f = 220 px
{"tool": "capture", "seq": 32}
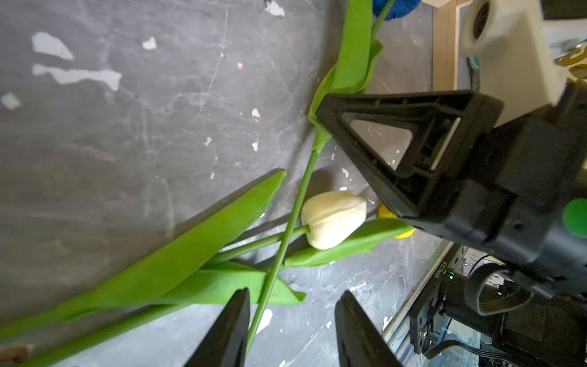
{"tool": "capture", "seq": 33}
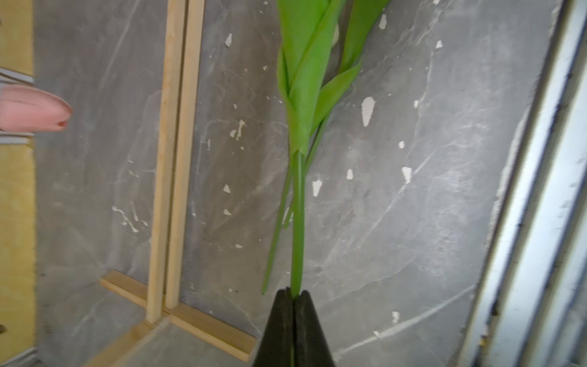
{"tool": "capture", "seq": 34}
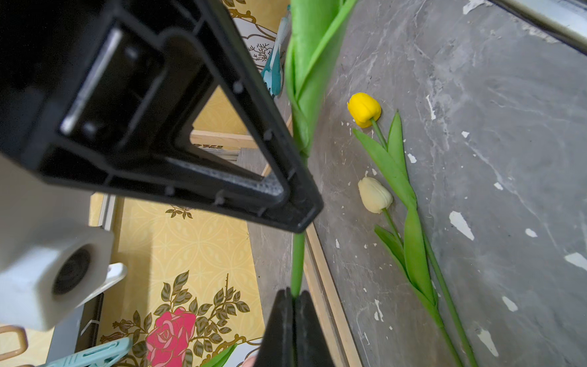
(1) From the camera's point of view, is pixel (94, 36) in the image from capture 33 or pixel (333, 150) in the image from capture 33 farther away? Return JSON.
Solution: {"estimate": "pixel (94, 36) in the image from capture 33"}
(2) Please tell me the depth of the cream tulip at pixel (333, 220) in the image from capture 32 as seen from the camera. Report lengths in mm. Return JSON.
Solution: {"estimate_mm": 146}
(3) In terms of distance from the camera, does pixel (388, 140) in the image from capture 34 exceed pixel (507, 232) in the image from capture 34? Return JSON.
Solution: {"estimate": true}
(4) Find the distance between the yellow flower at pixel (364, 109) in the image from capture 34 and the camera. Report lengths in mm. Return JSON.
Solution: {"estimate_mm": 278}
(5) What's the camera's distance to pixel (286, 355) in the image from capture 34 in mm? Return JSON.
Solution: {"estimate_mm": 64}
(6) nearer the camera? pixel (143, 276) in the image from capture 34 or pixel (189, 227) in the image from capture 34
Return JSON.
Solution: {"estimate": "pixel (143, 276) in the image from capture 34"}
